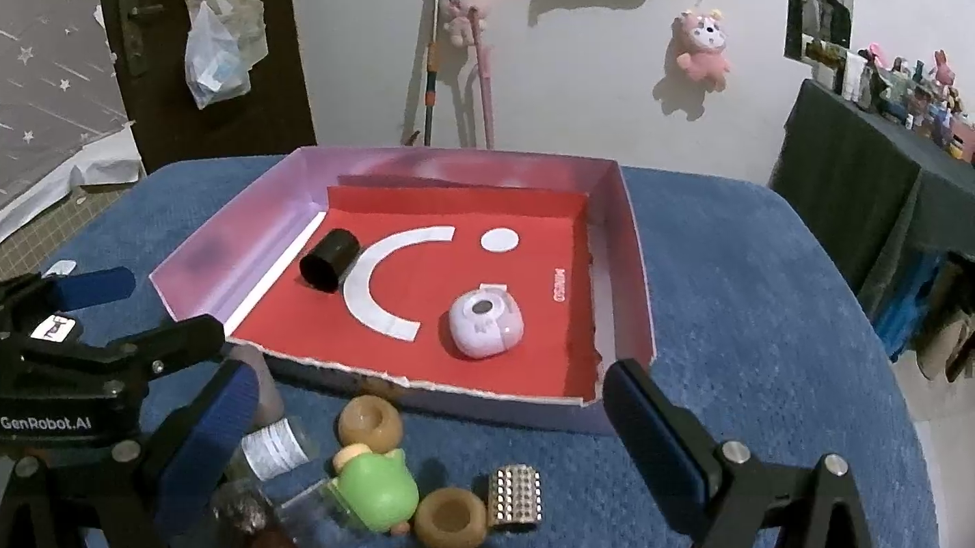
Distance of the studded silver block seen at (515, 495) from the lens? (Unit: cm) 16.3 centimeters.
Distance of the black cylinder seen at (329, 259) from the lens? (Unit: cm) 31.4 centimeters.
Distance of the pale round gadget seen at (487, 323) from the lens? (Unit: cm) 25.2 centimeters.
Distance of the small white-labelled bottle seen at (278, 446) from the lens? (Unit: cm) 19.3 centimeters.
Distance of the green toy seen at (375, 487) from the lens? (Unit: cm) 16.6 centimeters.
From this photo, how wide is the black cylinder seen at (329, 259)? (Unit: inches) 1.4 inches.
